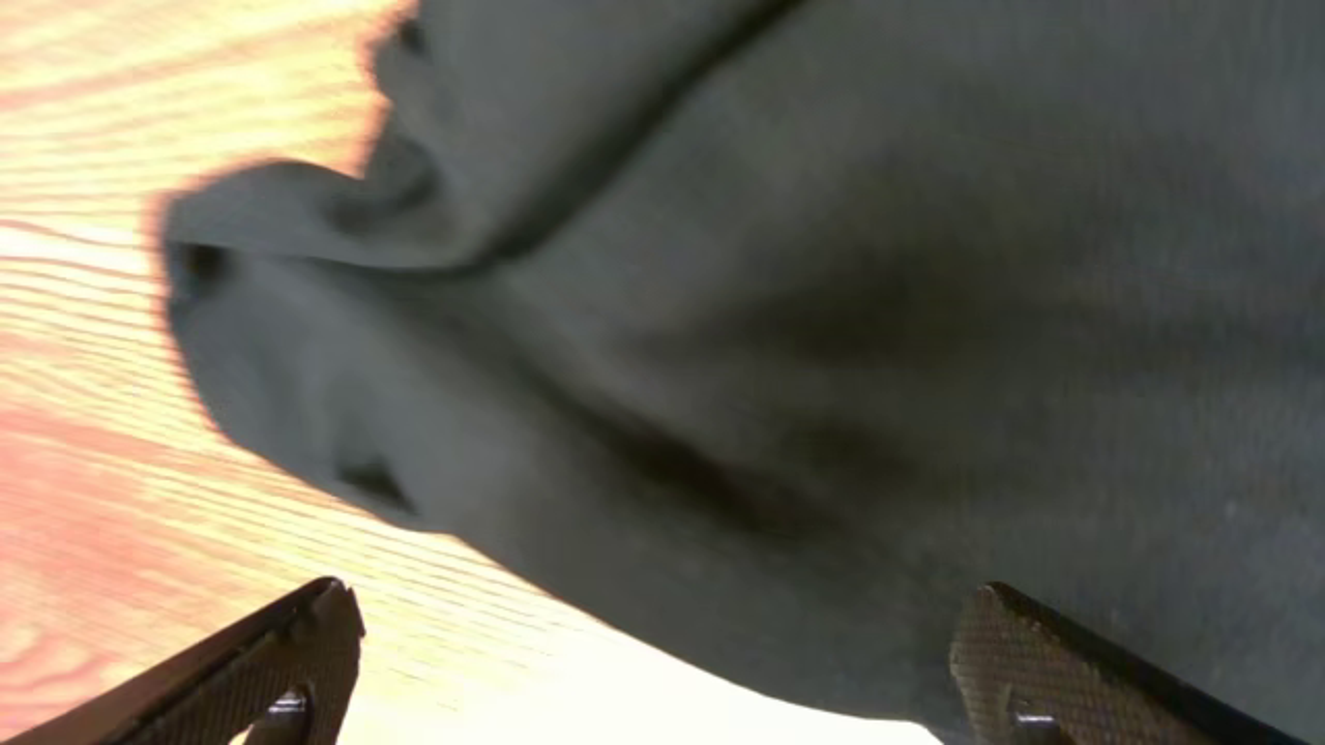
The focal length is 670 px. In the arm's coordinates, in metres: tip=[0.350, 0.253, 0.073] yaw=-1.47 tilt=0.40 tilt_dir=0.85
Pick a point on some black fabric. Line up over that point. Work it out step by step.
Black fabric: at (789, 313)
Going straight down, the gripper lands at: (745, 463)
Error right in the image ≈ 0.010 m
Error up in the image ≈ 0.039 m
Image right, in the arm's axes = (cos(yaw), sin(yaw)) = (cos(-1.47), sin(-1.47)) = (0.101, -0.995)
Image up, in the arm's axes = (-sin(yaw), cos(yaw)) = (0.995, 0.101)
Move = error right * image right + error up * image up = 0.010 * (0.101, -0.995) + 0.039 * (0.995, 0.101) = (0.040, -0.006) m
Goal = tip + move = (0.350, 0.253) + (0.040, -0.006) = (0.390, 0.247) m
Distance to move = sqrt(0.040^2 + (-0.006)^2) = 0.040 m
Already lined up (within 0.02 m)? 0.040 >= 0.02, so no
